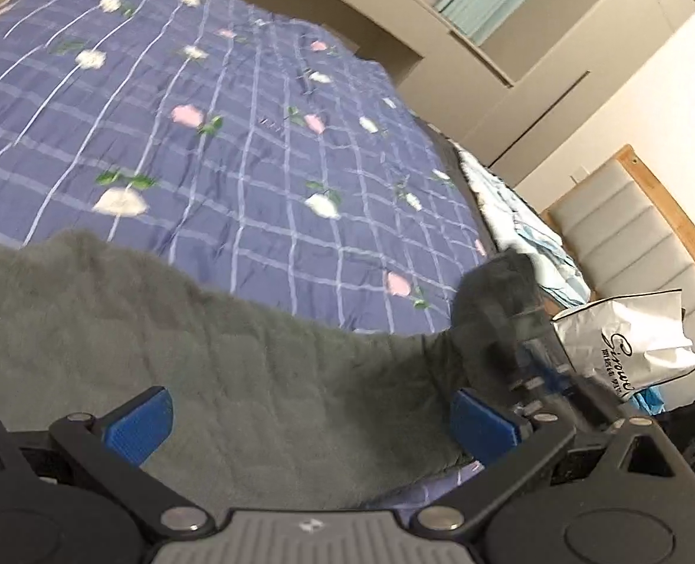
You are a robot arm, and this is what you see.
(1) distance camera the spot at column 118, row 350
Solution: In camera coordinates, the spot at column 118, row 350 has a depth of 26.6 centimetres.
(2) Depth estimate for the spot at column 471, row 429, please.
Solution: The spot at column 471, row 429 is at a depth of 12.6 centimetres.
(3) Camera distance of the spot at column 123, row 239?
Solution: The scene depth at the spot at column 123, row 239 is 33.6 centimetres.
